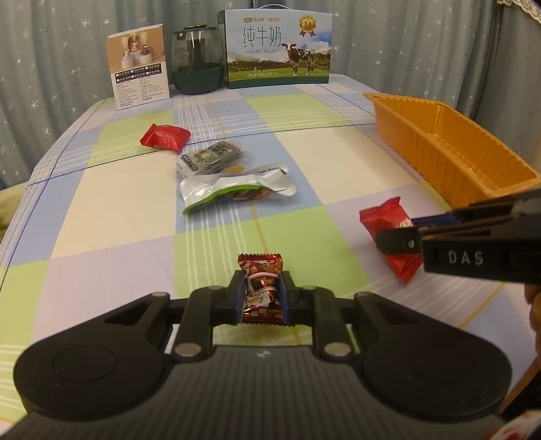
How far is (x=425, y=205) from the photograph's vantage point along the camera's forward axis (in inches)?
10.31

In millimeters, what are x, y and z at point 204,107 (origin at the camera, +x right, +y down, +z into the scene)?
(-129, -219, 456)

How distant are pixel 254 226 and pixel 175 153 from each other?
0.179 m

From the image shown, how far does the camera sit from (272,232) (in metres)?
0.231

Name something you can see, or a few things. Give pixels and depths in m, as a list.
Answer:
- dark-red twist-wrapped candy (261, 289): 0.146 m

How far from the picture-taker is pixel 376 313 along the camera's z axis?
7.7 centimetres

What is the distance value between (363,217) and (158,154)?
281 millimetres

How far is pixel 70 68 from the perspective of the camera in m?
0.509

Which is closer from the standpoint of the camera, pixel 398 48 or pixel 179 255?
pixel 179 255

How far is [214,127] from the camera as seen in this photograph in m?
0.379

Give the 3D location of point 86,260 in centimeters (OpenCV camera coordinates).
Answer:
(-17.4, 3.9, 19.5)

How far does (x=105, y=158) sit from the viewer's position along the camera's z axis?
0.323m

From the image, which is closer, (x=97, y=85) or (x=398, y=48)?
(x=97, y=85)

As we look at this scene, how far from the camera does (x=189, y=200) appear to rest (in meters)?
0.242

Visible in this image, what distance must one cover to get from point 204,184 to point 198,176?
1.6 centimetres

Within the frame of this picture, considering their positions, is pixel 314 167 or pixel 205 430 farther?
pixel 314 167

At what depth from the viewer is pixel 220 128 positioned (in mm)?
381

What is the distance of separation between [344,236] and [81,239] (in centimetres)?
26.4
